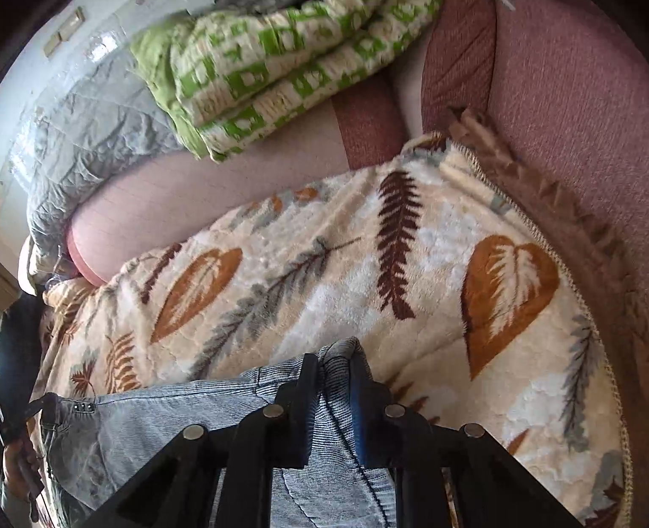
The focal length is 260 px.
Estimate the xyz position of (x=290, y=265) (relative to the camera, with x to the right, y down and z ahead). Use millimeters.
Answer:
(-37, 2, 288)

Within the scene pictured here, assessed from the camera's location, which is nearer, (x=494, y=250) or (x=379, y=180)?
(x=494, y=250)

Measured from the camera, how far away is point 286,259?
0.306 m

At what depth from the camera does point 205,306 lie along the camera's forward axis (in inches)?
11.74

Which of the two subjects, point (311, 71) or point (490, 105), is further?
point (490, 105)

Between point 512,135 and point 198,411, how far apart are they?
0.536m

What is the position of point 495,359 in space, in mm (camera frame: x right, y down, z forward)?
(143, 76, 172)

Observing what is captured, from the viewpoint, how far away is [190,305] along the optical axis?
0.309m

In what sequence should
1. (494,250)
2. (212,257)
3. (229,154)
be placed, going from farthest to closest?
(212,257) > (229,154) > (494,250)

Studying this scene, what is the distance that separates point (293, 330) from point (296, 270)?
0.224ft

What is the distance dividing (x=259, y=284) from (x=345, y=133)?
0.259 meters

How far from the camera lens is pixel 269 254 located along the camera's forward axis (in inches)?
12.63

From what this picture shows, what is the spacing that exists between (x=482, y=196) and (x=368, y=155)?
19.1 cm

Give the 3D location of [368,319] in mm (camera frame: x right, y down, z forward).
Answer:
(39, 49, 230)

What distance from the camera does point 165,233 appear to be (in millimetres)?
427

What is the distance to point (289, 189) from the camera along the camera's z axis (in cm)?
41.1

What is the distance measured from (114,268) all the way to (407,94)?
26.49 inches

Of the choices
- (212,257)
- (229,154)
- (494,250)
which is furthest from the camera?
(212,257)

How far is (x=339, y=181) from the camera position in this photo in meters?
0.390

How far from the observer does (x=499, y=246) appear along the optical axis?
235 mm

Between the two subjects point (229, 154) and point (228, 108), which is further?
point (229, 154)

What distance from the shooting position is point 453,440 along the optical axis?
5.7cm

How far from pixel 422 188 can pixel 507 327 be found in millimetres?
210
